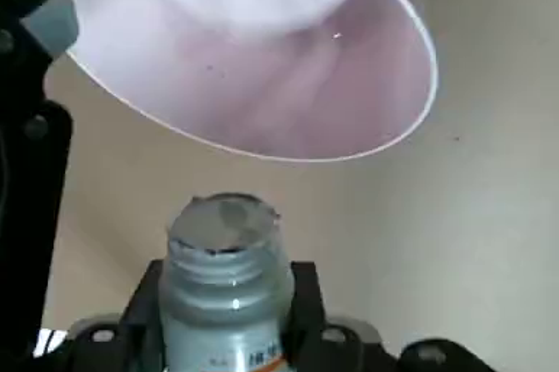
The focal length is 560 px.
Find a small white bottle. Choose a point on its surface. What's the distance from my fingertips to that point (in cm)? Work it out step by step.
Where the fingertips would meet: at (234, 288), depth ≈ 15.6 cm
Small white bottle: at (228, 282), depth ≈ 12.1 cm
Forward = object depth - fingertip depth = 12.1 - 15.6 = -3.5 cm
Right of the fingertips ≈ 0.0 cm
Down from the fingertips ≈ -1.2 cm
Total distance = √(forward² + right² + down²) = √((-3.5)² + 0.0² + (-1.2)²) = 3.7 cm
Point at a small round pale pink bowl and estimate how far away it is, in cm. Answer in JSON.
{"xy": [254, 19], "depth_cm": 23.2}
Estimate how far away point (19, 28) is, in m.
0.13
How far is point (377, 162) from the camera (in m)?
0.48
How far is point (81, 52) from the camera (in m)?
0.20
